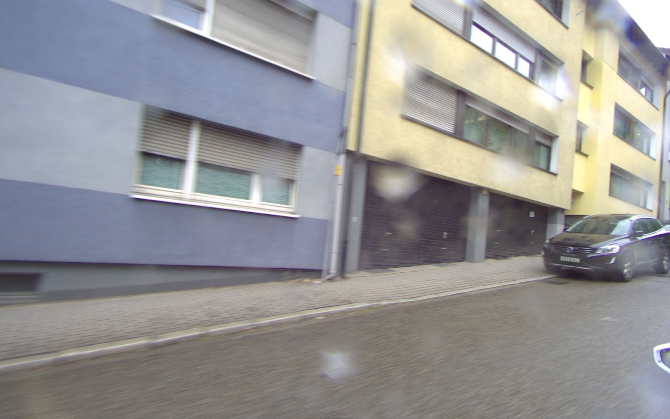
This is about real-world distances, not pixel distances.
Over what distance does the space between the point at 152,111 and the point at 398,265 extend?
6688 mm

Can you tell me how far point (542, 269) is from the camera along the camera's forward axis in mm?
9753

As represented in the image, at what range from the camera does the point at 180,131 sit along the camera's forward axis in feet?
19.7

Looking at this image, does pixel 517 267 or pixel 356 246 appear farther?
pixel 517 267

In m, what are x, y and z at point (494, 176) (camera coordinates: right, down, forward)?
(5.00, -1.09, 10.91)

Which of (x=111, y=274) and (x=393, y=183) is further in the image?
(x=393, y=183)

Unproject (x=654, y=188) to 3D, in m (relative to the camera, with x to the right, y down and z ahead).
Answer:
(18.12, -1.31, 19.66)

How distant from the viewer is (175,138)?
592 centimetres

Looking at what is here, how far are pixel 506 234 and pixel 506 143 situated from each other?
3037 mm

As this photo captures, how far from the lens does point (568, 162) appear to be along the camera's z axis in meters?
13.8

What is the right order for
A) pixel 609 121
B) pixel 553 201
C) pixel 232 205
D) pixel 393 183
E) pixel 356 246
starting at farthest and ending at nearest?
pixel 609 121 > pixel 553 201 > pixel 393 183 > pixel 356 246 > pixel 232 205

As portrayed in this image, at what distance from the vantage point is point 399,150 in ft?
28.1

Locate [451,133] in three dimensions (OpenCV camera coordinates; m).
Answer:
(3.22, -2.15, 9.74)

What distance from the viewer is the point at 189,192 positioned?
610cm

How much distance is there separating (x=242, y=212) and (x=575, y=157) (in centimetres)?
1491

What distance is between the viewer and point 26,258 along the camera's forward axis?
473cm

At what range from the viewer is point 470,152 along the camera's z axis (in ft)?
33.5

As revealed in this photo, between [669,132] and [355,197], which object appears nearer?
[355,197]

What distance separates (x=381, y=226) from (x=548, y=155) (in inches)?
337

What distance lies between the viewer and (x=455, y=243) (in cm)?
1070

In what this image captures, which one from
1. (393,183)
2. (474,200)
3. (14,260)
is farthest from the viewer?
(474,200)

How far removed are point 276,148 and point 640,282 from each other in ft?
29.2

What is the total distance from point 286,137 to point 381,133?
99.4 inches
